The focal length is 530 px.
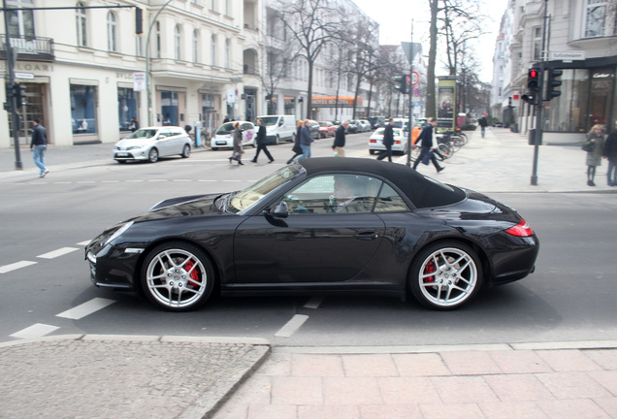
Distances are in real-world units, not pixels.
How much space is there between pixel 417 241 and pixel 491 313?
1003 millimetres

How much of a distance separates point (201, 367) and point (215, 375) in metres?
0.17

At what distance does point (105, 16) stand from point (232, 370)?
32762 mm

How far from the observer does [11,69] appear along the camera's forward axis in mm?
18891

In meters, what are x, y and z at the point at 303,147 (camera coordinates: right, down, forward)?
(-0.20, -2.27, 19.62)

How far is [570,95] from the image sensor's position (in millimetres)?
30703

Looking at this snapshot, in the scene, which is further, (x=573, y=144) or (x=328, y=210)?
(x=573, y=144)

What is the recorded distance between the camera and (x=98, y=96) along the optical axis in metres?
31.3

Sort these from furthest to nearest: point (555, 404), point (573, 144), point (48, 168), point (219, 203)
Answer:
point (573, 144), point (48, 168), point (219, 203), point (555, 404)

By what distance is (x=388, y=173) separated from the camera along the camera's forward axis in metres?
5.19

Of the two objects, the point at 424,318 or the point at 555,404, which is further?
the point at 424,318

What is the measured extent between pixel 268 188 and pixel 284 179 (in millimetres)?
194

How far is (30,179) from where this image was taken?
55.2 feet

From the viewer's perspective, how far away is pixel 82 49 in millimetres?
29672

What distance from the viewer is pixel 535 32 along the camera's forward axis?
120 ft

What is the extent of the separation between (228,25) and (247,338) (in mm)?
43984

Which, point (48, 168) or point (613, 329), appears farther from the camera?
point (48, 168)

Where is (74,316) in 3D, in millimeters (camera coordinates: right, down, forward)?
(-2130, 975, 4844)

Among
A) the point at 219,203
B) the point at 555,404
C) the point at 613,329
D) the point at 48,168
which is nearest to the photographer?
the point at 555,404

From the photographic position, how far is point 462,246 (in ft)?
16.1

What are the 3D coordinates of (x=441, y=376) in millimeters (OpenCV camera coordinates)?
(895, 1123, 3574)

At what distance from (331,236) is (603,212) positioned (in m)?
8.16

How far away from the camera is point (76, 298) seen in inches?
210
